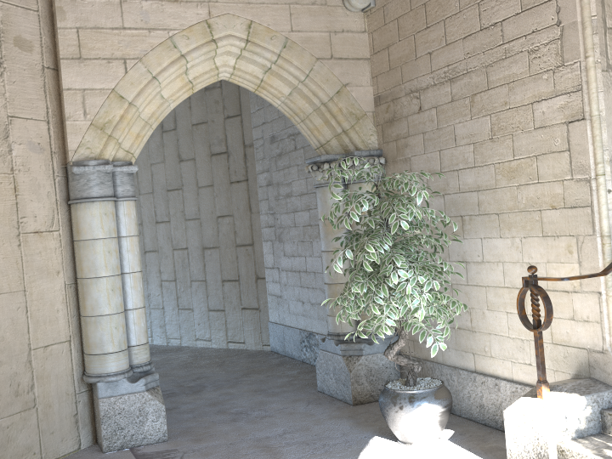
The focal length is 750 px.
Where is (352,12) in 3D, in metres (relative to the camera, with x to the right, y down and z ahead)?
(0.32, -1.52, 5.29)

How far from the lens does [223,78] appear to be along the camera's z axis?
5143 millimetres

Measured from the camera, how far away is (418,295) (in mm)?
3835

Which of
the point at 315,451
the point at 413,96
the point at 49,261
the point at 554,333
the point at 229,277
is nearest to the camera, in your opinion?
the point at 554,333

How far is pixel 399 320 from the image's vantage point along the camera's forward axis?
4.13m

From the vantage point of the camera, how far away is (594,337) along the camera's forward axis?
3630 mm

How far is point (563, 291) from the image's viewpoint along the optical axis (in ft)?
12.4

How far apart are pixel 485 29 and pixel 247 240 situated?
4.14 metres

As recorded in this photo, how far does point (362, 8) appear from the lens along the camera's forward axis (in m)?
5.19

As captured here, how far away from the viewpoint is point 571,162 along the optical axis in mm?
3667

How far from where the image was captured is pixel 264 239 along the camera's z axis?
7.60 metres

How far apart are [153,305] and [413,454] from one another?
5.32m

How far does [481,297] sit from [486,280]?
0.12 meters

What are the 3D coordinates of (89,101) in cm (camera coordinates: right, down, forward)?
(-132, -78, 455)

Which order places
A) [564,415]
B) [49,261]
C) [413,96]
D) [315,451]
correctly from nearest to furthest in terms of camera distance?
[564,415]
[315,451]
[49,261]
[413,96]

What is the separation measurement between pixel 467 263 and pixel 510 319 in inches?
18.2

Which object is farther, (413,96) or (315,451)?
(413,96)

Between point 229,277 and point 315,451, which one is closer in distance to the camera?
point 315,451

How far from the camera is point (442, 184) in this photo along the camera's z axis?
184 inches

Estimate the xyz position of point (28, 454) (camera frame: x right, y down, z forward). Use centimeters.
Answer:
(-157, 128, 420)

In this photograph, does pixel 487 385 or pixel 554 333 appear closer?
pixel 554 333

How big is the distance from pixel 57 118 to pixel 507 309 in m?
2.92

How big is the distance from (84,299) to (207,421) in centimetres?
122
